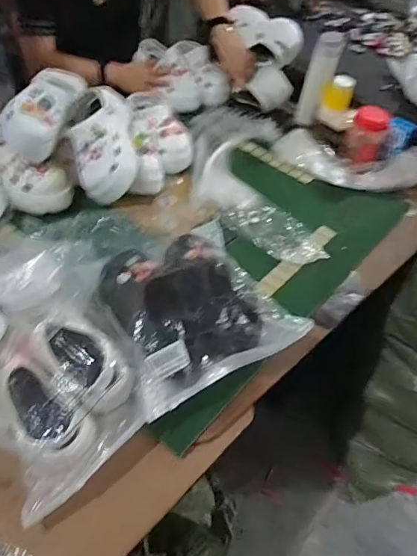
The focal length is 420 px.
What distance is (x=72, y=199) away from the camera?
3.112 feet

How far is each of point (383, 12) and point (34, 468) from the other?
6.064 ft

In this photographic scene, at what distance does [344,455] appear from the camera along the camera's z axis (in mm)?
1336

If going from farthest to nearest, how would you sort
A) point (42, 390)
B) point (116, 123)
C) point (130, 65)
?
point (130, 65) → point (116, 123) → point (42, 390)

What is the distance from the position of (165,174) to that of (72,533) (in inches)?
30.11

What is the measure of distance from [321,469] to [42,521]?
3.354ft

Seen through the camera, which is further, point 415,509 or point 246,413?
point 415,509

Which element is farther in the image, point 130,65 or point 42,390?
point 130,65

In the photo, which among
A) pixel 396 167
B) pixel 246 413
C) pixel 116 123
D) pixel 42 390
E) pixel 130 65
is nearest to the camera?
pixel 42 390

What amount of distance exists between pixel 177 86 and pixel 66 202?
513mm

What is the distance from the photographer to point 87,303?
646 millimetres

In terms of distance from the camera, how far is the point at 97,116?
875 mm

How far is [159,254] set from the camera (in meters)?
0.80

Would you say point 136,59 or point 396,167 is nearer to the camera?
point 396,167

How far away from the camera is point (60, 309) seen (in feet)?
2.07

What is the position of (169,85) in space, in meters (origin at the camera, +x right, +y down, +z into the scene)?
(-0.109, -0.522, 1.212)

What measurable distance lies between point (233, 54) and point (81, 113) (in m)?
0.50

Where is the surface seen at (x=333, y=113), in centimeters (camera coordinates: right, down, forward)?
(35.2, -46.1, 126.2)

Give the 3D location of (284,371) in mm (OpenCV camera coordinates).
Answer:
(136, 169, 753)

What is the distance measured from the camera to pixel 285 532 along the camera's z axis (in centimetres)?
121.3

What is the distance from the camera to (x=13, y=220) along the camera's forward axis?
881 millimetres

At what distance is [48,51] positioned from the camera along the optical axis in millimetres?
1220

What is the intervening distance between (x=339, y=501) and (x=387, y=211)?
88.7 cm
